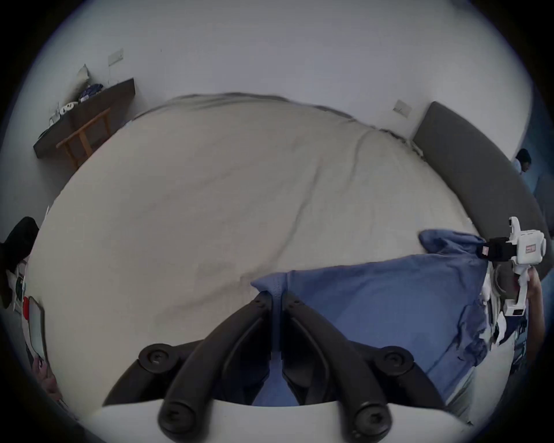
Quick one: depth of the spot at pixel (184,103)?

651 millimeters

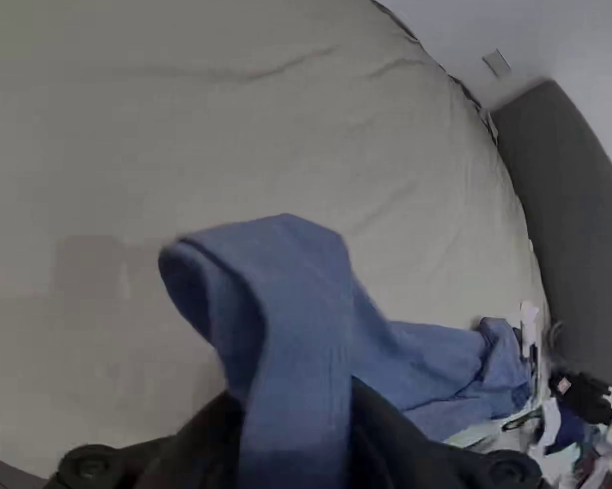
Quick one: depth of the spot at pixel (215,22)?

318 millimeters

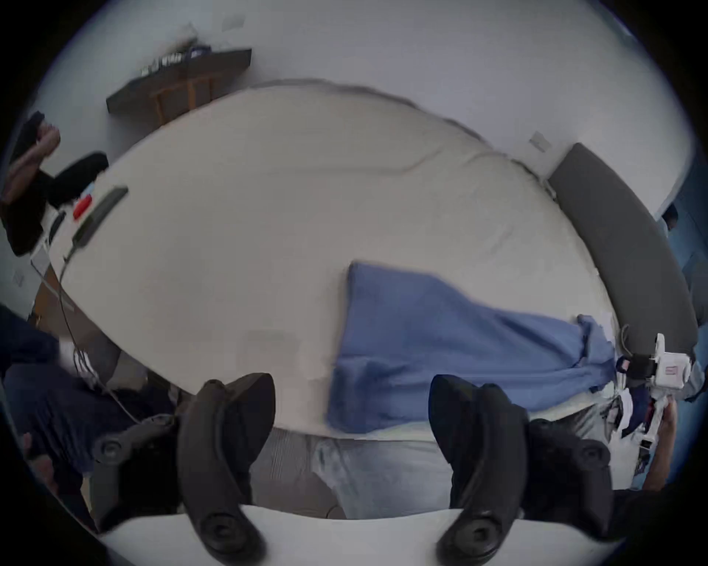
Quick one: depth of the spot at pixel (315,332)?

189 millimeters

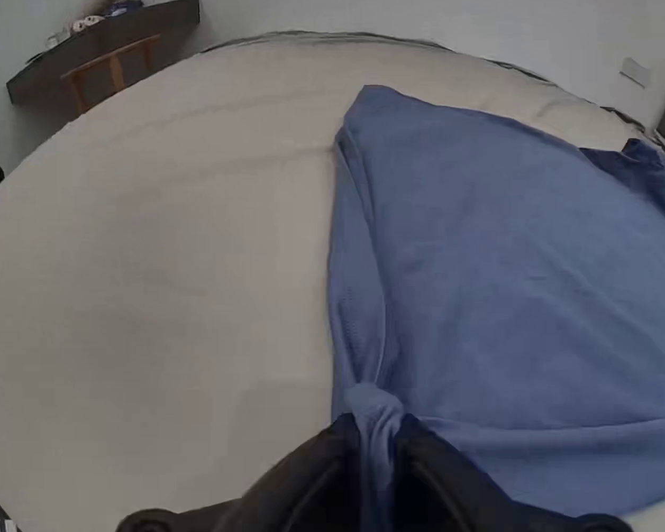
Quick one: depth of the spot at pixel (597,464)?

90 millimeters

